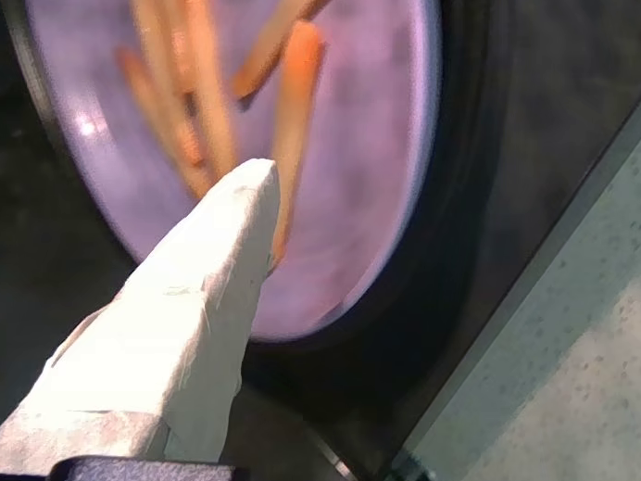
Looking at this photo, what's the depth of the point at [119, 88]?
(A) 16.5 cm
(B) 26.9 cm
B
Depth of the point at [145, 99] from the viewer?
(A) 26.0 cm
(B) 41.4 cm
(C) 66.1 cm
(D) 16.3 cm
A
Tell me how far into the scene the point at [460, 163] sits, measured from the camera.
(A) 17.3 cm
(B) 27.4 cm
A
I need to know which is nearer the camera, the point at [68, 214] or the point at [505, 28].
(A) the point at [505, 28]
(B) the point at [68, 214]
A
I want to know how far the point at [578, 93] is from the camera.
(A) 28.2 cm
(B) 14.0 cm
B
Tell me the distance from the camera to the point at [154, 124].
(A) 17.5 cm
(B) 7.8 cm
(C) 11.7 cm
(D) 26.1 cm
D
If I drew a straight line from the point at [68, 214] to the point at [460, 163], how long would it be?
(A) 23.8 cm
(B) 13.7 cm
A
From the point at [154, 124], how far is the point at [145, 99]?
(A) 2.1 cm
(B) 1.1 cm
(C) 4.1 cm
B
